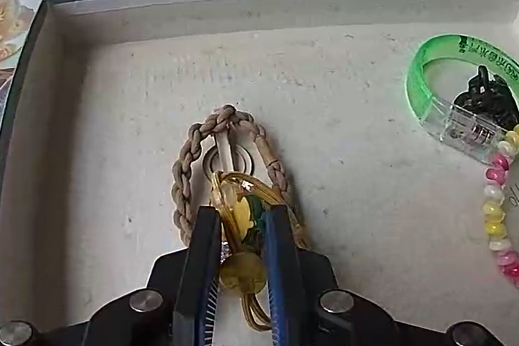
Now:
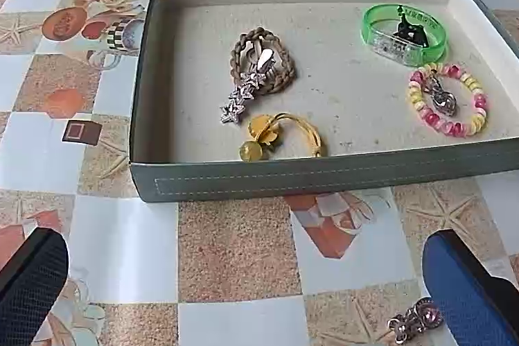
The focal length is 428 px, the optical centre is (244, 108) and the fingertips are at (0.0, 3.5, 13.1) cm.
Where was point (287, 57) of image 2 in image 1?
[280, 168]
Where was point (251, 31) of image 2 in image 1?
[212, 116]
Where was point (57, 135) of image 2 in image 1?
out of view
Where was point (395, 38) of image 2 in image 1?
[469, 112]
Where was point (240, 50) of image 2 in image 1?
[190, 163]
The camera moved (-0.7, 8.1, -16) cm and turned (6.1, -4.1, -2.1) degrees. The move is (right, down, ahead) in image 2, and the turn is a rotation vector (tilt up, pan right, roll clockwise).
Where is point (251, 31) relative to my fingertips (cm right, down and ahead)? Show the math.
Match in image 1: (212, 116)
Lens distortion: small
Without the rotation = (212, 116) rotated by (-6.1, 4.1, 2.1) degrees = (241, 161)
Disparity in y = 161 - 31 = 130 px
Pixels from centre = 161 - 108 = 53 px
Depth = (focal length * move down - pixels from centre * move ahead) / disparity = (428 * 8.1 - 53 * (-16)) / 130 = (3466.8 - (-848)) / 130 = 4314.8 / 130 = 33.2 cm
Right of the camera = (x - centre x) * depth / focal length = (251 - 244) * 33.2 / 428 = 0.5 cm
Down from the camera = (y - centre y) * depth / focal length = (31 - 108) * 33.2 / 428 = -6.0 cm
Offset = (right, down, depth) - fingertips = (0.5, -6.0, 33.2) - (0.0, 3.5, 13.1) = (0.5, -9.5, 20.1) cm
Between the fingers? no
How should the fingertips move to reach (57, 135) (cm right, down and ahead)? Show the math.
Match in image 1: out of view, so can't triangulate
Depth ~ 26.8 cm
Right of the camera ~ -12.6 cm
Down from the camera ~ 1.8 cm
Offset = (right, down, depth) - fingertips = (-12.6, 1.8, 26.8) - (0.0, 3.5, 13.1) = (-12.6, -1.7, 13.7) cm
Between the fingers? no
